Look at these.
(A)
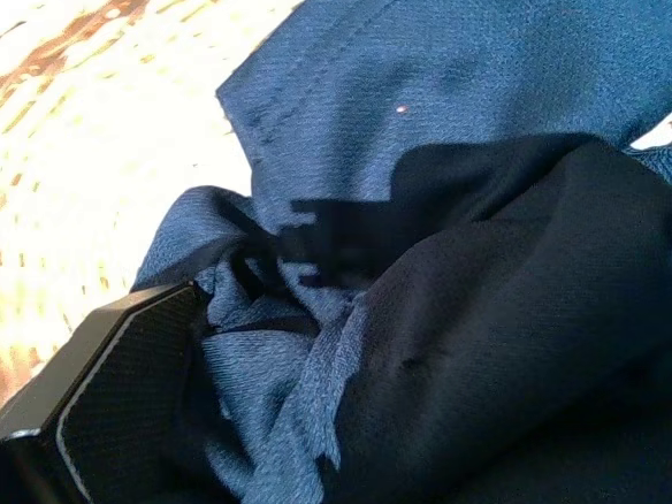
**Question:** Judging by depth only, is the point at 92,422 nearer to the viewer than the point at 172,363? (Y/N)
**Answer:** Y

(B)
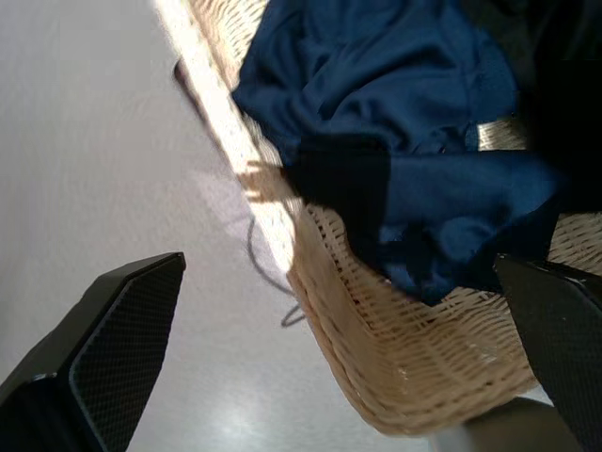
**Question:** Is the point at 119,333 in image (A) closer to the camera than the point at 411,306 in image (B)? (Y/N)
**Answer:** Y

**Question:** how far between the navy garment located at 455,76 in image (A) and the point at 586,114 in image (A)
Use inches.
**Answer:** 1.2

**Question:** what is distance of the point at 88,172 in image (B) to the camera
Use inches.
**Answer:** 24.3

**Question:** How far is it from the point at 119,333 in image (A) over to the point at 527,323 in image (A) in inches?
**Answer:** 2.8

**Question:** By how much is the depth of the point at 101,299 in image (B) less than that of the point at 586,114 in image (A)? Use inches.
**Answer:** 0.9

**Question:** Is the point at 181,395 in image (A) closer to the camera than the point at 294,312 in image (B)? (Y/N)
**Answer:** Y

